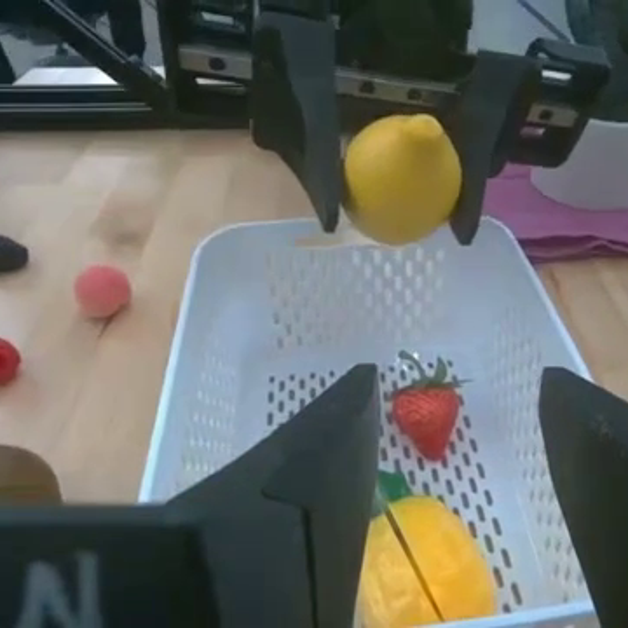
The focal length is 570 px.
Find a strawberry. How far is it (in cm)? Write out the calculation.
Pixel: (424, 402)
Edges: (391, 400), (457, 413)
Apparent size = √((457 - 391)² + (413 - 400)²) = 67 px
Real size ≈ 3.3 cm
Depth = focal length · real size / apparent size = 570 · 3.3 / 67 = 28.1 cm
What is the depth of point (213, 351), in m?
0.256
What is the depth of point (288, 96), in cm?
22.0
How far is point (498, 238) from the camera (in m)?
0.286
